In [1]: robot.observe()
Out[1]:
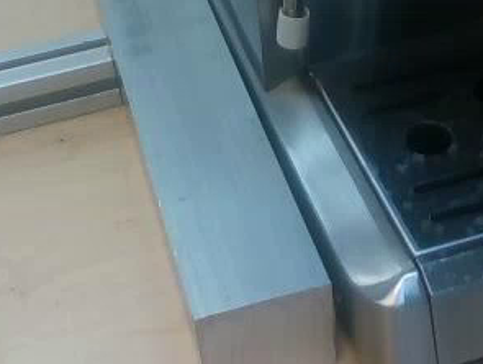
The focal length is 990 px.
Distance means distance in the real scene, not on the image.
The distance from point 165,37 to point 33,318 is 14 cm.
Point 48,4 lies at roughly 57 cm from the camera.
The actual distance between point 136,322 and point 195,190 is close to 6 cm.
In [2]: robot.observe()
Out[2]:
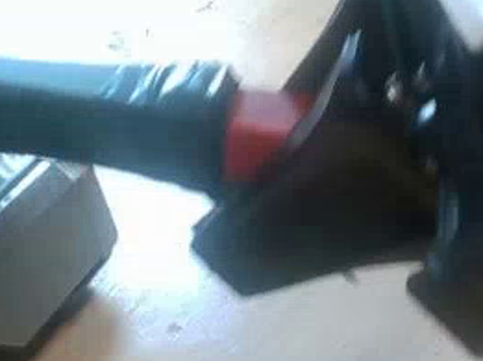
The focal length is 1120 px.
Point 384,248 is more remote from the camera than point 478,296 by 4 cm.
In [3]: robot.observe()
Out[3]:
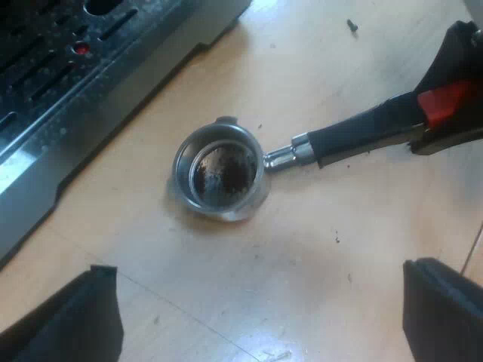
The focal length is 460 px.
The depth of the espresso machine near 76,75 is 29 cm.
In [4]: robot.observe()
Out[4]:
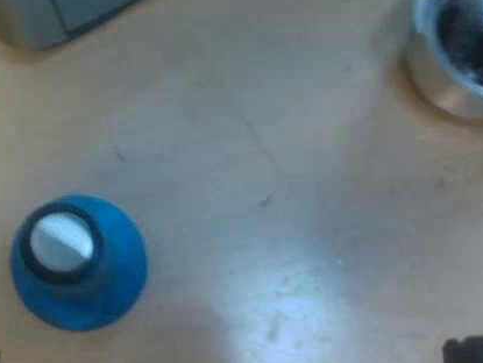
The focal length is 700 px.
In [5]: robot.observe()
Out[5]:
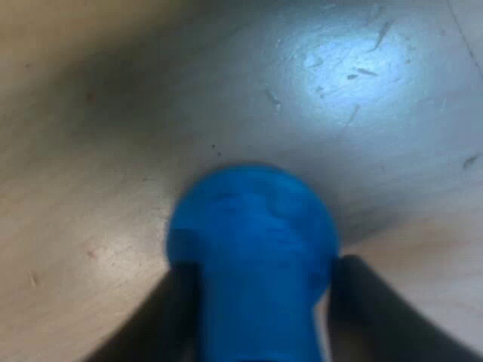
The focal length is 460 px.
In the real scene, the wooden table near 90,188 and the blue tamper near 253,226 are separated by 5 cm, point to point.
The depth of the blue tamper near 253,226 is 11 cm.
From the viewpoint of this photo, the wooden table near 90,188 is 13 cm away.
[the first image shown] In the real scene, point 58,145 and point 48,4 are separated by 12 cm, point to point.
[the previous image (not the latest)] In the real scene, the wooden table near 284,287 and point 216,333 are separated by 3 cm, point to point.
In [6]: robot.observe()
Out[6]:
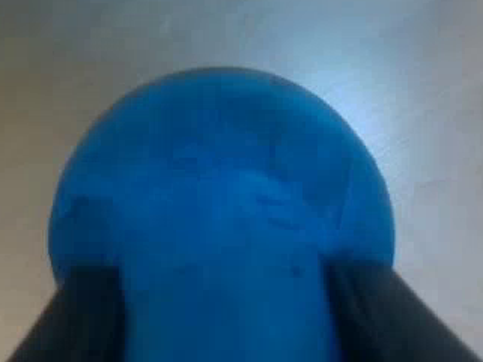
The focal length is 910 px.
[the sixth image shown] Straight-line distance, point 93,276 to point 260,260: 2 cm.
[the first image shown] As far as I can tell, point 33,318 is 41 cm from the camera.
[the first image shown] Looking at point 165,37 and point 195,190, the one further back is point 165,37.
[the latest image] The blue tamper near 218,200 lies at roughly 11 cm from the camera.
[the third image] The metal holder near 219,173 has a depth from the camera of 32 cm.
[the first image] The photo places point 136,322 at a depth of 41 cm.
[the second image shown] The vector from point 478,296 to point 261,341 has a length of 21 cm.
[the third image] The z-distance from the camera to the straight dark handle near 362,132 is 29 cm.
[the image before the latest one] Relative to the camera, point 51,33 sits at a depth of 12 cm.
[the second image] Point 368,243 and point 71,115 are 8 cm apart.
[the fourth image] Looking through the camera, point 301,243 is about 28 cm away.
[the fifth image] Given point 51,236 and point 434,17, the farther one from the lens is point 51,236.
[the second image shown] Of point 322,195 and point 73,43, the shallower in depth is point 322,195.
